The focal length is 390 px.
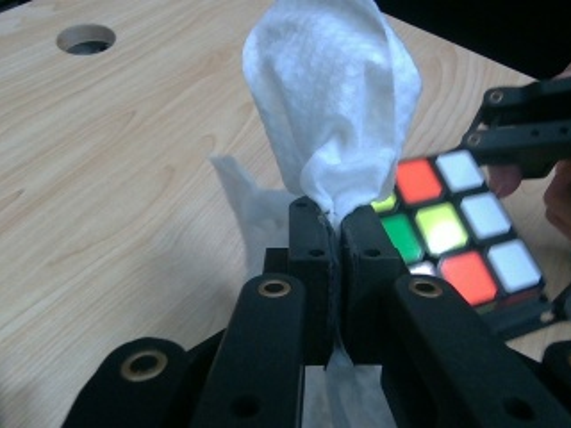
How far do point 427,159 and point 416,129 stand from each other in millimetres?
193

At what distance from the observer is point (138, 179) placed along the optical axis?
26.5 cm

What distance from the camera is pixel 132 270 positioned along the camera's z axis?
0.745 feet

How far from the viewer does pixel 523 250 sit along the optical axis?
0.417 feet

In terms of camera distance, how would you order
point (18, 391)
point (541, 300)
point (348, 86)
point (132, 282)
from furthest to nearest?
point (132, 282) → point (18, 391) → point (541, 300) → point (348, 86)

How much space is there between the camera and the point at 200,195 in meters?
0.262

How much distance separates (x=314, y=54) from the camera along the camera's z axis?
0.328 ft

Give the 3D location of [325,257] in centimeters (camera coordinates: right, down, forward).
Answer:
(0.8, 0.9, 8.0)

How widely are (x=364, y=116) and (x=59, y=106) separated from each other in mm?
282

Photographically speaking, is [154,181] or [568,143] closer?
[568,143]

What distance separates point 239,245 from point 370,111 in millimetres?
159

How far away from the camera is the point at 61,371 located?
0.631ft

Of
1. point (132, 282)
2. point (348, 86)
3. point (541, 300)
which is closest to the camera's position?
point (348, 86)

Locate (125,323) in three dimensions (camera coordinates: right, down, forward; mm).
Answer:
(-86, 59, 209)

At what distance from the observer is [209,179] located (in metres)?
0.271

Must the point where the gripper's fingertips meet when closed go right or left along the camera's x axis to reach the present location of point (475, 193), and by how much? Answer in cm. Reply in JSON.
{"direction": "right", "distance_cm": 5.7}

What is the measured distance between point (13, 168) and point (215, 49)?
0.196 m

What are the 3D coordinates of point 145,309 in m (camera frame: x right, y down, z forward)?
(-0.077, 0.053, 0.215)

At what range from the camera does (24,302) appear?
0.210m

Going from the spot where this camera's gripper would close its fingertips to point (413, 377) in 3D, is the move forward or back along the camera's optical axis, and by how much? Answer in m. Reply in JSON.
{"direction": "back", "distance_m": 0.049}

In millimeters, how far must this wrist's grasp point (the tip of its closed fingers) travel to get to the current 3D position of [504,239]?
64

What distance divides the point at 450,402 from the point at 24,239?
0.254 m

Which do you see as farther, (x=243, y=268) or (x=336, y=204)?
(x=243, y=268)

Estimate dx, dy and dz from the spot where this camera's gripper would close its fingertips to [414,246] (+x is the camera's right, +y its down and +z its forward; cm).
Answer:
(3.2, 0.3, 1.5)

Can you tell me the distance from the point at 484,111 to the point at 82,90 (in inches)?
11.48

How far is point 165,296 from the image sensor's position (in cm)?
22.0

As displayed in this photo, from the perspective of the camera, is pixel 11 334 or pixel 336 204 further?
pixel 11 334
